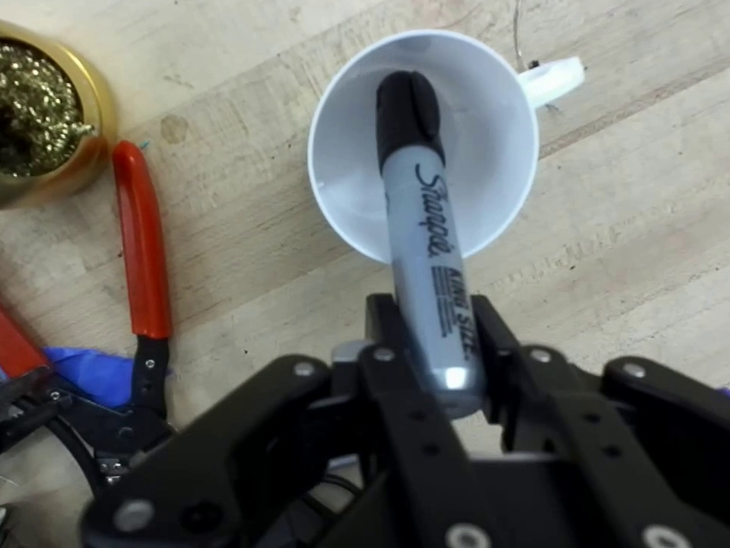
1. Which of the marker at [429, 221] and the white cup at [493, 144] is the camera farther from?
the white cup
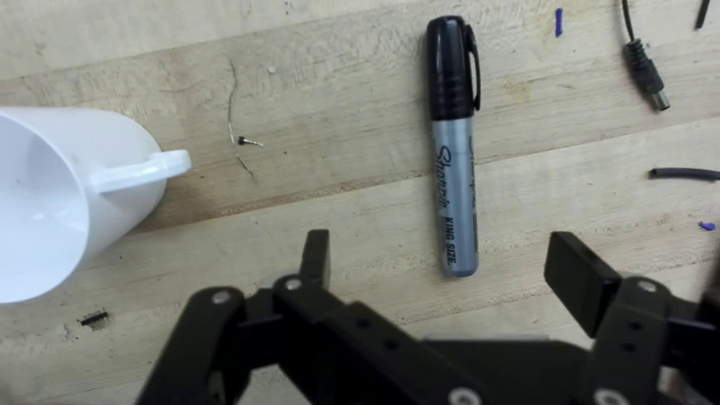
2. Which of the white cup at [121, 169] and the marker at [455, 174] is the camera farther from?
the marker
